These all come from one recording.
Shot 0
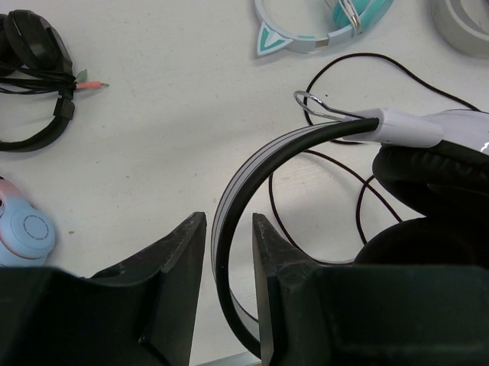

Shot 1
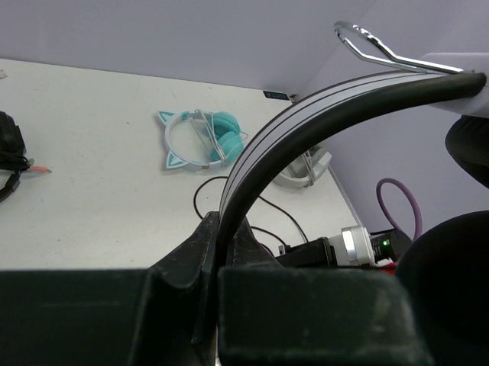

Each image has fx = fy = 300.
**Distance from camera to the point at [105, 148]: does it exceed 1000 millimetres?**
No

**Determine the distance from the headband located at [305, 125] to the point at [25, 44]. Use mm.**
Straight-line distance, the headband located at [305, 125] to the point at [25, 44]: 776 millimetres.

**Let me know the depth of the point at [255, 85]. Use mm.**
The distance from the camera to the point at [255, 85] is 1001 millimetres.

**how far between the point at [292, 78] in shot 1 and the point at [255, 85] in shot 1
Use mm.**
The segment joining the point at [292, 78] in shot 1 and the point at [255, 85] in shot 1 has a length of 138 millimetres.

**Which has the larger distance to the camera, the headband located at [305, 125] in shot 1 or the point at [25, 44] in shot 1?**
For the headband located at [305, 125] in shot 1 versus the point at [25, 44] in shot 1, the deeper object is the point at [25, 44] in shot 1.

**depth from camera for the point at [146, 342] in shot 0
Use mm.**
Measured from the camera, the point at [146, 342] in shot 0 is 65 millimetres away.

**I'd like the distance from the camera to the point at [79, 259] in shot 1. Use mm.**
The photo places the point at [79, 259] in shot 1 at a depth of 511 millimetres.

